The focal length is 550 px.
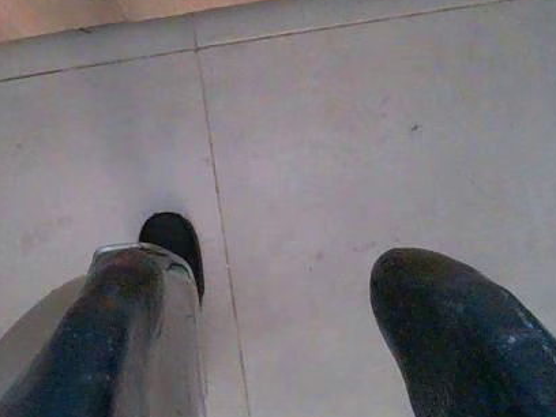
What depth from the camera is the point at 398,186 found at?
628mm

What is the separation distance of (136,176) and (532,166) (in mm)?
442

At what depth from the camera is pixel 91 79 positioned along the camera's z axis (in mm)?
600

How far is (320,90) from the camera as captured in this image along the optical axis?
61.9cm

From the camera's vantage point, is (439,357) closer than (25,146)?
Yes

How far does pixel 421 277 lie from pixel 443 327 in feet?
0.039

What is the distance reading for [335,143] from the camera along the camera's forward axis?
2.043 ft

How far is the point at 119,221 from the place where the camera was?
23.92 inches

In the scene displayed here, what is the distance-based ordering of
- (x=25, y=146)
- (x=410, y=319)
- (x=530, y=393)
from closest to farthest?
1. (x=530, y=393)
2. (x=410, y=319)
3. (x=25, y=146)

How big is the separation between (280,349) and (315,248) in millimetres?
124

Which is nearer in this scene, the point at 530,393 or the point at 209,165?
the point at 530,393

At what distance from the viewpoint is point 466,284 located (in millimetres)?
81

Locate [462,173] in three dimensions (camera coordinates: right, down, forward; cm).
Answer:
(20.3, -3.8, 63.3)

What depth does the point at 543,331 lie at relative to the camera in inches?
2.78

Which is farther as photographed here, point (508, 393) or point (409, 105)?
point (409, 105)

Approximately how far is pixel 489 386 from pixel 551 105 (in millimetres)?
646

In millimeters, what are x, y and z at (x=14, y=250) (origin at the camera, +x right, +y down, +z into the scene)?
(-306, 48, 598)

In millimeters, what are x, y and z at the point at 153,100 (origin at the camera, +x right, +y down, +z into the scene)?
(-142, -122, 606)

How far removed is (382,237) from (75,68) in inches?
15.56

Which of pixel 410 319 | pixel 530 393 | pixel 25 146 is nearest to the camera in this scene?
pixel 530 393

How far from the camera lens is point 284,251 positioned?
62.2cm

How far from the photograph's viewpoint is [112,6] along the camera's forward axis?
20.86 inches

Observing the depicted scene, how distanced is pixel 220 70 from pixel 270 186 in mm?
141
